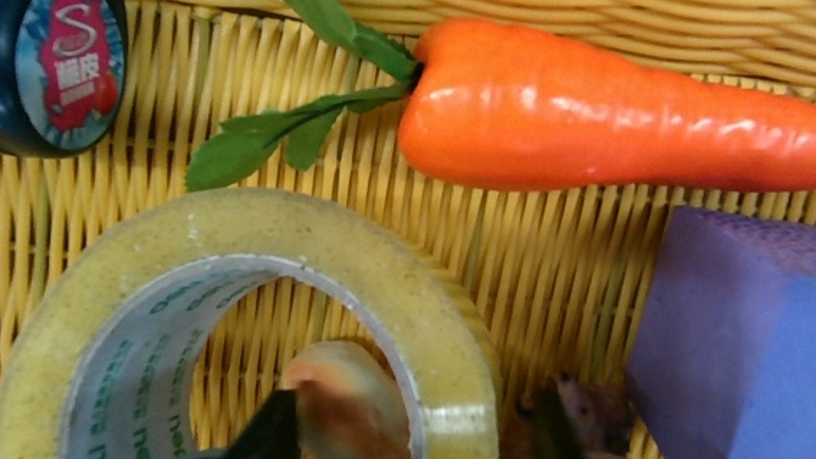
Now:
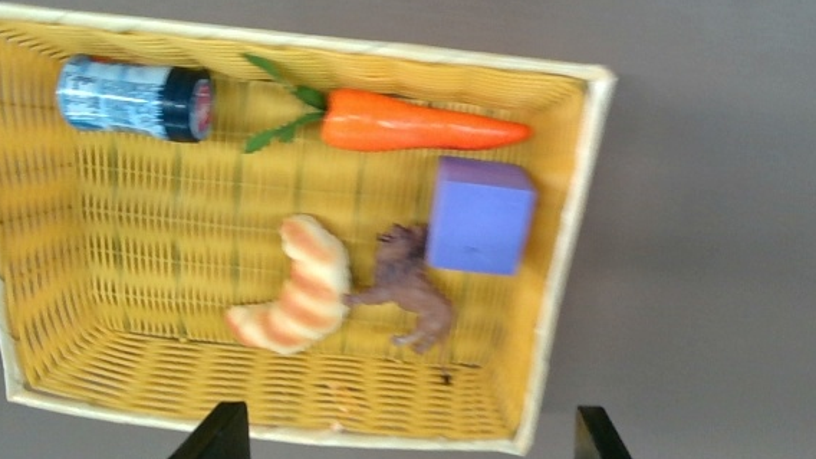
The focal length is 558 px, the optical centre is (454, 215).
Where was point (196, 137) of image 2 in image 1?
[49, 139]
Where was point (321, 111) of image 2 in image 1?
[397, 82]
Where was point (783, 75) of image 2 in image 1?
out of view
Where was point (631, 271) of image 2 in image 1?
out of view
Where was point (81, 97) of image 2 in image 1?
out of view
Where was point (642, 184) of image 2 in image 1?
out of view
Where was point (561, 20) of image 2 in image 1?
out of view
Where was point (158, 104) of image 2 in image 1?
out of view
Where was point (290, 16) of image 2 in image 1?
out of view
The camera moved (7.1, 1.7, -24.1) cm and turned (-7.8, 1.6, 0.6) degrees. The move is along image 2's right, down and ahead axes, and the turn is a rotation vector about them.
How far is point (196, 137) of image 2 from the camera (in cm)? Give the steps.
Match in image 1: (49, 139)
Lens distortion: small
With the camera's turn undone = (49, 139) rotated by (7.8, -1.6, -0.6) degrees = (11, 62)
Shift in x = 11 - 196 = -185 px
Pixels from centre = 11 - 454 = -443 px
Depth = (focal length * move right - pixels from centre * move ahead) / shift = (558 * 7.1 - (-443) * (-24.1)) / (-185) = (3961.8 - 10676.3) / (-185) = -6714.5 / (-185) = 36.3 cm
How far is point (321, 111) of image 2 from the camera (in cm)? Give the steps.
Match in image 1: (397, 82)
Lens distortion: small
With the camera's turn undone = (397, 82) rotated by (7.8, -1.6, -0.6) degrees = (376, -1)
Shift in y = -1 - 111 = -112 px
Pixels from centre = -1 - 215 = -216 px
Depth = (focal length * move down - pixels from centre * move ahead) / shift = (558 * 1.7 - (-216) * (-24.1)) / (-112) = (948.6 - 5205.6) / (-112) = -4257 / (-112) = 38.0 cm
